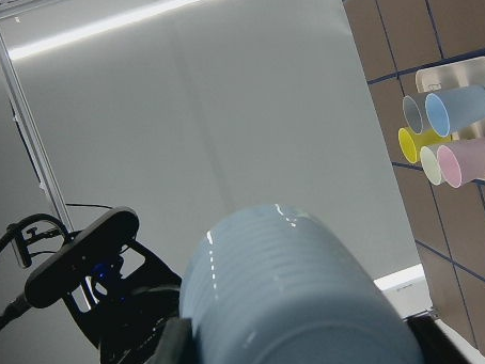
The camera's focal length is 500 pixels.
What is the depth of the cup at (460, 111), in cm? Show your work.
True size ≈ 6.3 cm
Opposite edges: (451, 90), (466, 125)
Size in the image = sqrt((466 - 451)^2 + (125 - 90)^2) = 38 px
Depth = focal length * true size / size in the image = 500 * 6.3 / 38 = 82.9 cm
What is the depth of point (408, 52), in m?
1.066
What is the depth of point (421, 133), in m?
0.934
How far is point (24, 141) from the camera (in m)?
1.328
